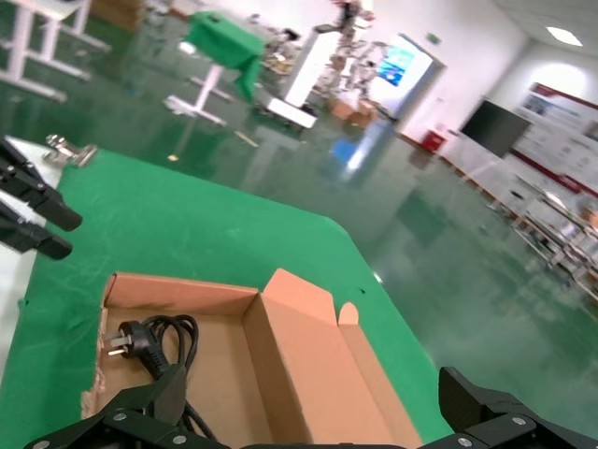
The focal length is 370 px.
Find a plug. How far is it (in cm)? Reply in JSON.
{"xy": [134, 341], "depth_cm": 36.1}
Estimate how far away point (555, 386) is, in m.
2.532
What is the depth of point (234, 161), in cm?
322.9
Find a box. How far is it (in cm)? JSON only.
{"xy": [283, 373], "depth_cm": 40.0}
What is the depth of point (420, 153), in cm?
713.5
